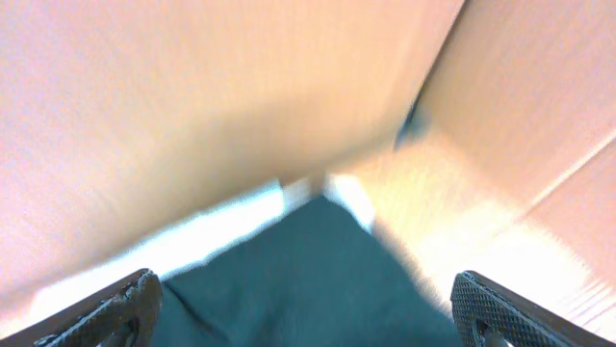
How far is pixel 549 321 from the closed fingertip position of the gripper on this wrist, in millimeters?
59

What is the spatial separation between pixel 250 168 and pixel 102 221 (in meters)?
0.155

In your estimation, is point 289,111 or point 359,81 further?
point 359,81

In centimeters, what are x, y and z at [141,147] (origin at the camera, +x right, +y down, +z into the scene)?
(-13.8, -2.0, 26.1)

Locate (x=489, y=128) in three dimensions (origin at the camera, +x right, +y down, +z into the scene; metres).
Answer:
(0.234, -0.055, 0.395)

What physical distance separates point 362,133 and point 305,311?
23.9 centimetres

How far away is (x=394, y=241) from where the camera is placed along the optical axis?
37.7 centimetres

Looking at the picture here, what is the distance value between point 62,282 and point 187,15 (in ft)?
1.030

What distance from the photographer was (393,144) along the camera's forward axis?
0.478 metres

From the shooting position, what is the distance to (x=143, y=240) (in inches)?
13.96

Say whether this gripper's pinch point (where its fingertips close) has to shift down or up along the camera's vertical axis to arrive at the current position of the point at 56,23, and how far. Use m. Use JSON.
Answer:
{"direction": "up", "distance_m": 0.117}

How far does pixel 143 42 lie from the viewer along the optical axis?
0.202 meters

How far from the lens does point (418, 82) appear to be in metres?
0.409

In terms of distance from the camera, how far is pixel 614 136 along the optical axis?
29.9 centimetres

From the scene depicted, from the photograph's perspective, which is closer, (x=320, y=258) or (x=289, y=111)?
(x=289, y=111)

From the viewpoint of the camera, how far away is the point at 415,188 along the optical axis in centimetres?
42.5

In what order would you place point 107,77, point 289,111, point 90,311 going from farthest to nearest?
point 289,111
point 107,77
point 90,311

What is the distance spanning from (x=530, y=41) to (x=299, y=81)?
9.52 inches

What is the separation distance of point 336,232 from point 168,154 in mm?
203

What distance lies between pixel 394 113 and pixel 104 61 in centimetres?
34.5

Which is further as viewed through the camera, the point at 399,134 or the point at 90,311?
the point at 399,134

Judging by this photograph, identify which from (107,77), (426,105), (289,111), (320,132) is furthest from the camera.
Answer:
(426,105)

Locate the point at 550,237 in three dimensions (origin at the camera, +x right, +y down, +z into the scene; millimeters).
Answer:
(301, 80, 380)

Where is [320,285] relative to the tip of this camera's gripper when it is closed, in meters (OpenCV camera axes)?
(0.016, 0.085, 0.236)

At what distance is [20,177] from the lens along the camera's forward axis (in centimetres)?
22.6

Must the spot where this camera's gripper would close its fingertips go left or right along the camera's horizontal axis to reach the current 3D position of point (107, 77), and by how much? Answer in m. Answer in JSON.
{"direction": "left", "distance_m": 0.131}

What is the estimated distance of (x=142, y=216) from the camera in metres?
0.324
